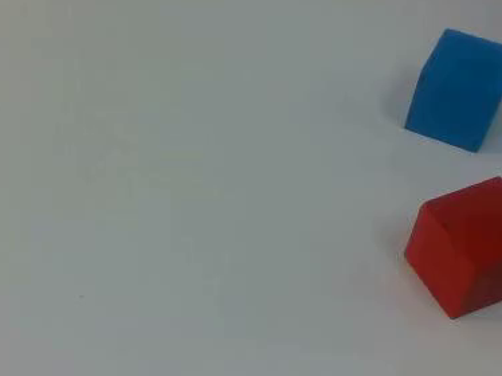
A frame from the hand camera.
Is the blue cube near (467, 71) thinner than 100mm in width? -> Yes.
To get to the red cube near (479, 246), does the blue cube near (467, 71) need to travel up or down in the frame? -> down
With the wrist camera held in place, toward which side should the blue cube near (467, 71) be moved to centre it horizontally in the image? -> left
